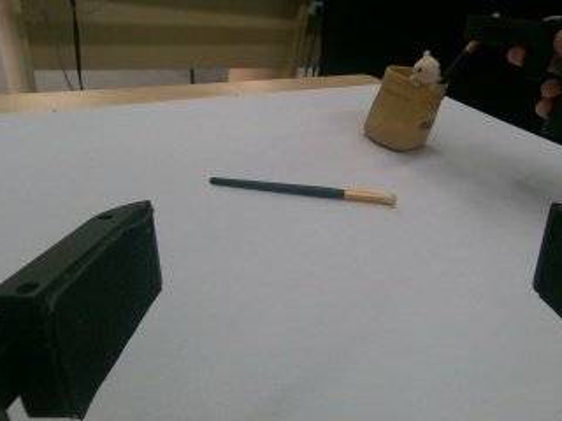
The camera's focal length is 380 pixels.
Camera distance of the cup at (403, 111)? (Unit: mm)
408 mm
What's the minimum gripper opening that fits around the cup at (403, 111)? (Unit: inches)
2.8 in
